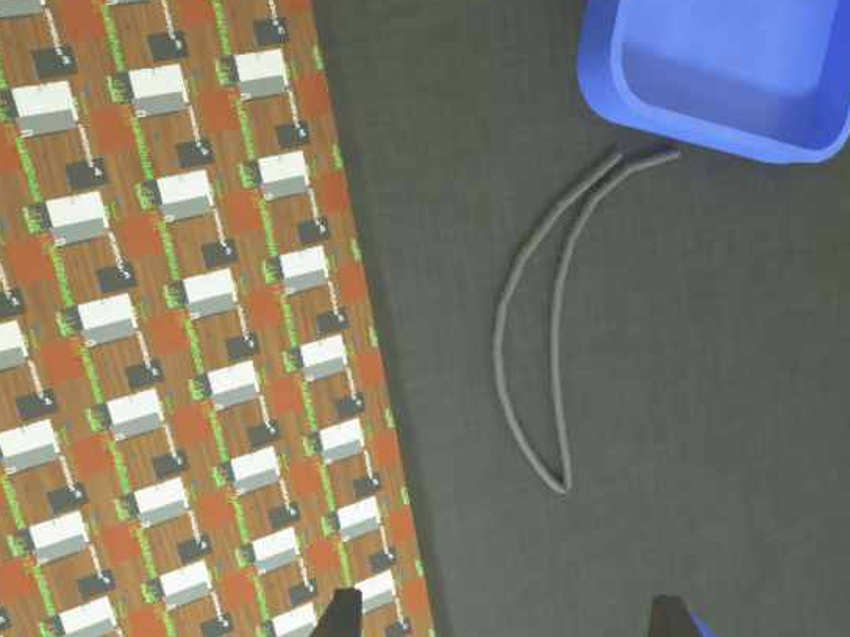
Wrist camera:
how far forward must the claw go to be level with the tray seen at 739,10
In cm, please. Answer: 29.6 cm
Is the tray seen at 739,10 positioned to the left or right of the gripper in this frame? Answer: right
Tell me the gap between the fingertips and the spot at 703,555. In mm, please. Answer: 366 mm
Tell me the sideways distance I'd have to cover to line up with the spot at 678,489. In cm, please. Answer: right 15.4 cm
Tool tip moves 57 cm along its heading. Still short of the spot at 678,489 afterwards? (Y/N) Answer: N
